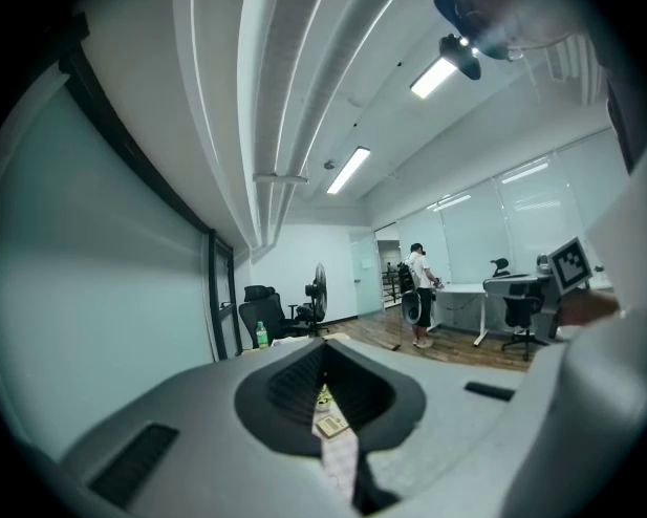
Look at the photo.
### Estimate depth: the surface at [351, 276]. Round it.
It's 13 feet away.

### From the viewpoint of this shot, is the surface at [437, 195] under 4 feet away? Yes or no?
No.

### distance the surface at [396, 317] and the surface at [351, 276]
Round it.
5 feet or so.

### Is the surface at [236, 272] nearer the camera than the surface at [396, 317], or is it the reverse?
The surface at [236, 272], it seems.

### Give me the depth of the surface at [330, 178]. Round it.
Approximately 11 feet.

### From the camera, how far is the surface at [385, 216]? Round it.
I'd say 13 feet.

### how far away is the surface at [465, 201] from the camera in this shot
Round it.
Maybe 6 feet.

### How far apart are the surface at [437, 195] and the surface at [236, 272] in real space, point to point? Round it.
It comes to 12 feet.

